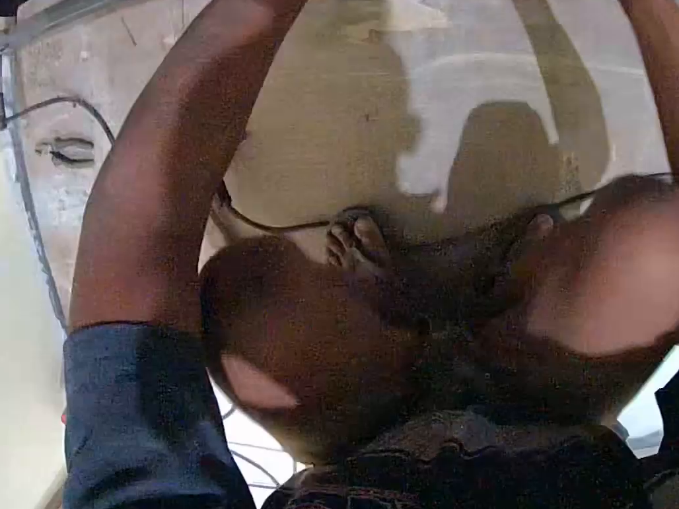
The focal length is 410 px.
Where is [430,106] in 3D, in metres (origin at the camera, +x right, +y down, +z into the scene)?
(0.127, -0.209, 0.540)

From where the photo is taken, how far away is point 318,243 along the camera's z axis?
62.3cm

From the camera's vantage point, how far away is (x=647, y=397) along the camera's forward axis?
26.4 centimetres

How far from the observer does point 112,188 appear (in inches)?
7.68

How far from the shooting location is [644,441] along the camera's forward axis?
0.217 m

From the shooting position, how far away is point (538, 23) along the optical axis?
0.453m

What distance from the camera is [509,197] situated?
56.5 centimetres

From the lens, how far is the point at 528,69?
1.594 ft

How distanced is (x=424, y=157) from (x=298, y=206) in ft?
0.662

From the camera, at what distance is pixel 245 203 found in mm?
625

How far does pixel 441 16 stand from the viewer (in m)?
0.479

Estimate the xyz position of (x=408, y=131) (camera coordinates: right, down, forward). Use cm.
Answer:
(9.7, -17.6, 55.6)

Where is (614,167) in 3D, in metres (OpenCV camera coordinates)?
(0.422, -0.127, 0.513)
